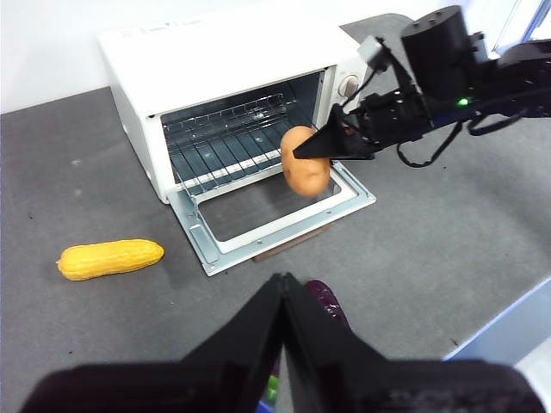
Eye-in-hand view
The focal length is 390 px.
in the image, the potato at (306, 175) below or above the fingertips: above
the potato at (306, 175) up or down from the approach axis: down
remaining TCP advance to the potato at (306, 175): 16.0 in
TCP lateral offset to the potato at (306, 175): right by 1.3 in
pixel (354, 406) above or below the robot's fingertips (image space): below
